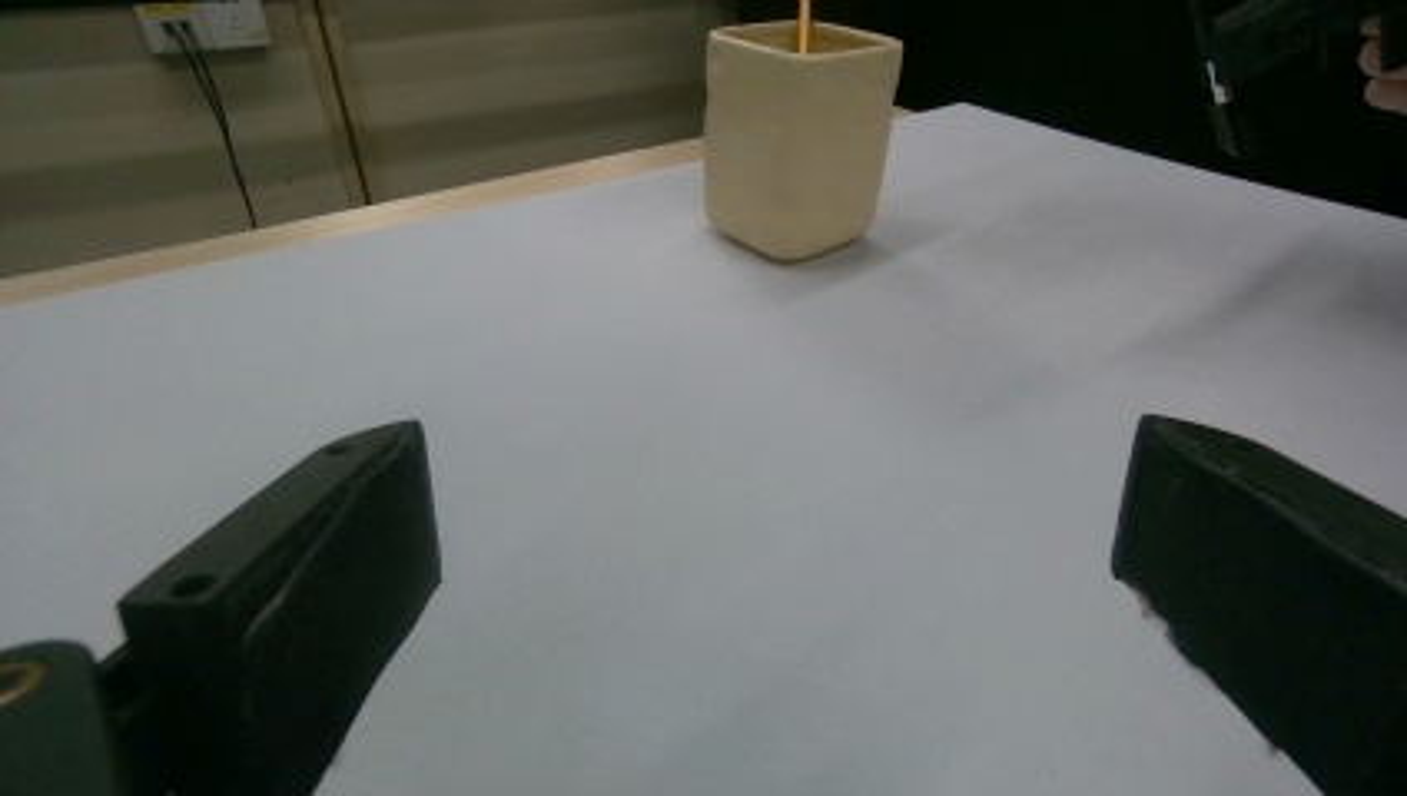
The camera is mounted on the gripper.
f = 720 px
The span of the cream square cup at 798,117 from edge to edge is 9.9 cm.
